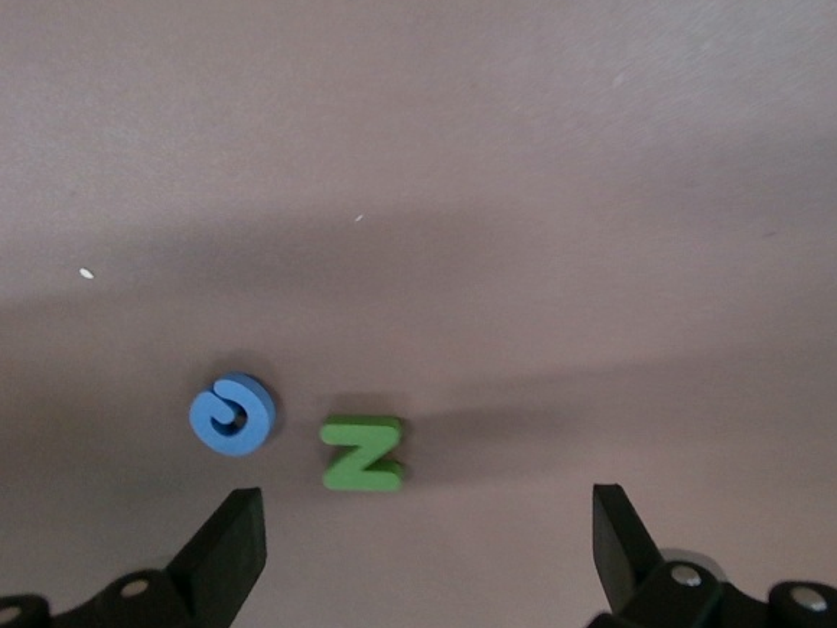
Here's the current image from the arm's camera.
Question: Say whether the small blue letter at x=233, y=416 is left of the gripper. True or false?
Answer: true

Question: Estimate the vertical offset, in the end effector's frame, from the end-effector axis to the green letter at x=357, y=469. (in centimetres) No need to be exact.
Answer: down by 2

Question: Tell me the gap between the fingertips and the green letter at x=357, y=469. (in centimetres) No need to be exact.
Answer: 7

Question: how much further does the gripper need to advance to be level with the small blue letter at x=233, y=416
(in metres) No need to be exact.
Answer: 0.06

